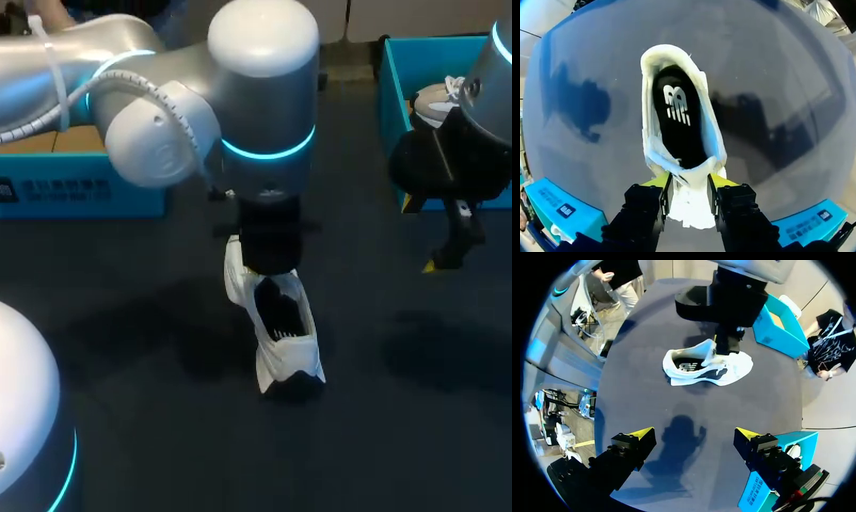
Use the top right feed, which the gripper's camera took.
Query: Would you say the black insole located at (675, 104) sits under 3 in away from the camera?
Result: No.
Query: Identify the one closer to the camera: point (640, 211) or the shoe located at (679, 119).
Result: It looks like point (640, 211) is nearer.
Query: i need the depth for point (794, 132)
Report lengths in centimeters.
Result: 21.7 cm or so.
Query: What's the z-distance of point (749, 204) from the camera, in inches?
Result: Close to 2.7 in.
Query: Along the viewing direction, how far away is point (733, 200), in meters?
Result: Its depth is about 0.076 m.
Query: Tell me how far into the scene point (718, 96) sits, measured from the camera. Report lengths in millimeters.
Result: About 219 mm from the camera.
